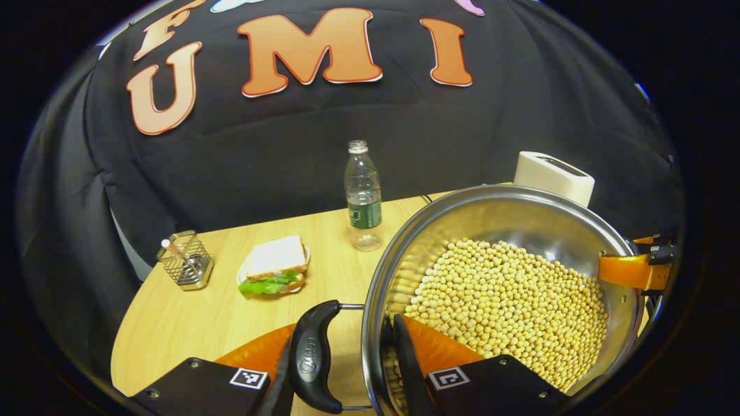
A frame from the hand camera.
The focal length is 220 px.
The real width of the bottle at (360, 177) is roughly 5.3 centimeters.
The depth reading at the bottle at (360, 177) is 32.0 centimeters.
